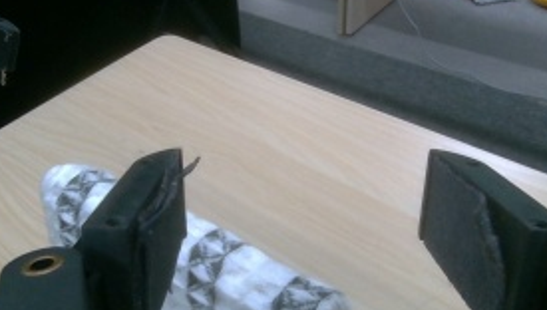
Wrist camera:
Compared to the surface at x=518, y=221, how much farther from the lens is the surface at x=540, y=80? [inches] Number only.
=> 57.1
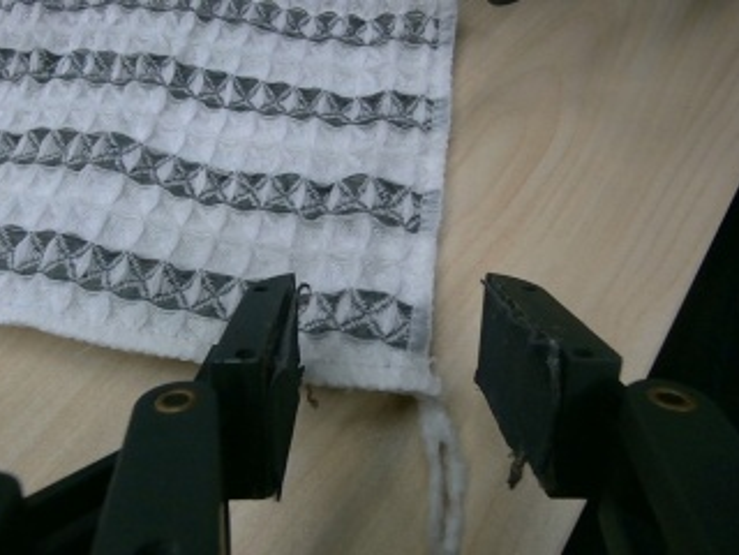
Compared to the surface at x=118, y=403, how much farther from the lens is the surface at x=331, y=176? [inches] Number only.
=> 0.9
